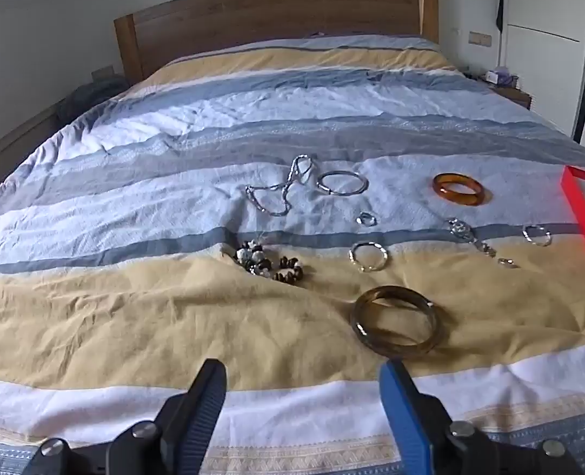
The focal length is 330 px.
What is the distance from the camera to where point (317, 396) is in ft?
0.682

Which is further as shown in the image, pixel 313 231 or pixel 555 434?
pixel 313 231

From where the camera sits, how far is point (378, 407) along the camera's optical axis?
7.66 inches

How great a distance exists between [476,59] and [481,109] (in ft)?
4.519

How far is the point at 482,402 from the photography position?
0.177 m

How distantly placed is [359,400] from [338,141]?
45.5cm

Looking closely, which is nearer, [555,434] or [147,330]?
[555,434]

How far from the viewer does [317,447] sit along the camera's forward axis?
17.0 cm

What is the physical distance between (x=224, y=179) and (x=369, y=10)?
1.645 meters

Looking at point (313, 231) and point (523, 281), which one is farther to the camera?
point (313, 231)

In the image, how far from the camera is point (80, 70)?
1.624m

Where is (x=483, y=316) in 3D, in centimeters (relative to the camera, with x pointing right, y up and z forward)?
(16.5, -6.5, 24.6)

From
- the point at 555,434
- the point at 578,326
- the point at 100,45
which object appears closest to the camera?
the point at 555,434

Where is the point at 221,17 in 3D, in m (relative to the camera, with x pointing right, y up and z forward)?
(-0.395, 1.230, 1.519)

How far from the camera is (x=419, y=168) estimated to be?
459 millimetres

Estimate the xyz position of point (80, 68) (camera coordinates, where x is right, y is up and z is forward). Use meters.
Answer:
(-1.353, 1.133, 1.615)

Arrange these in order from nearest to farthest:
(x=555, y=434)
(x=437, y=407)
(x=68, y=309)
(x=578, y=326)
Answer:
1. (x=437, y=407)
2. (x=555, y=434)
3. (x=578, y=326)
4. (x=68, y=309)

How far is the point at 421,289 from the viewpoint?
284 millimetres

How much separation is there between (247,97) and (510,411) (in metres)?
0.964

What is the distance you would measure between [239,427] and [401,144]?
1.631ft

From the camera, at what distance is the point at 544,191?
0.399 meters

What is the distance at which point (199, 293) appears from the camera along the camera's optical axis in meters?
0.283

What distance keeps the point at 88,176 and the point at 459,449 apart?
73.9cm
